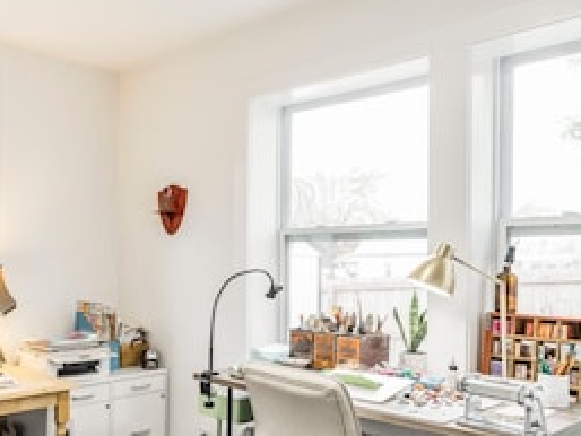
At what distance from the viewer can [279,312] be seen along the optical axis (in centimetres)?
333

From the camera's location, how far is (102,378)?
313cm

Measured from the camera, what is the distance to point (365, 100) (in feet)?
10.3

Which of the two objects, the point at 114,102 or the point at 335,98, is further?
the point at 114,102

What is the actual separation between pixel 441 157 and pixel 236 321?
131 centimetres

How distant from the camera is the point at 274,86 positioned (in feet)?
10.3

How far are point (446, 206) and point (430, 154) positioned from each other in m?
0.22

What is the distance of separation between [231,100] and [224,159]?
1.00 feet

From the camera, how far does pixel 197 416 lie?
3.32m

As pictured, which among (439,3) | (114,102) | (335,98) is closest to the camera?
(439,3)

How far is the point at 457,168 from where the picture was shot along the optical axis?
2.60 metres

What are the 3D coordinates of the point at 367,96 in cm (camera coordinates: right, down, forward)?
(34, -57, 313)

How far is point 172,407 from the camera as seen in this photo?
11.3 ft

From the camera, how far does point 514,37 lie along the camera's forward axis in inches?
98.7

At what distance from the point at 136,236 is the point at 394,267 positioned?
160cm

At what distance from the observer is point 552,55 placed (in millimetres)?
2626

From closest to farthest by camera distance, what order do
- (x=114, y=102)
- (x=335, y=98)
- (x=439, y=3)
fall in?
(x=439, y=3), (x=335, y=98), (x=114, y=102)

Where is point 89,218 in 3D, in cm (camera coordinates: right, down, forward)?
(-124, 0, 370)

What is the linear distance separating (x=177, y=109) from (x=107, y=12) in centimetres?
75

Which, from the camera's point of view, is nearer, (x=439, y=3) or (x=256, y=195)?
(x=439, y=3)

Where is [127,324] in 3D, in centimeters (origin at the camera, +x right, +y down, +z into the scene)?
(-101, 66, 373)

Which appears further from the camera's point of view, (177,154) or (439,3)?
(177,154)

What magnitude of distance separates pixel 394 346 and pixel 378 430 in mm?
374
